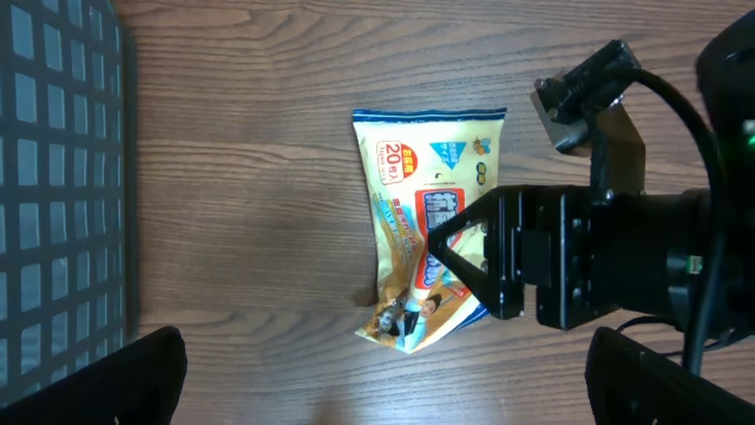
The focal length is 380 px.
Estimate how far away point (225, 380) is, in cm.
36.9
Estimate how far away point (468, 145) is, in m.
0.34
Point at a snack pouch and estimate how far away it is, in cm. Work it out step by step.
Location: (428, 149)
Edges: (429, 112), (431, 342)
Span in pixels = √((431 − 429)² + (342 − 112)²) = 230 px
Physical span ≈ 20.0 cm
Distance = focal length × physical span / span in pixels = 380 × 20.0 / 230 = 33.0 cm
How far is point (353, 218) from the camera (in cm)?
36.4
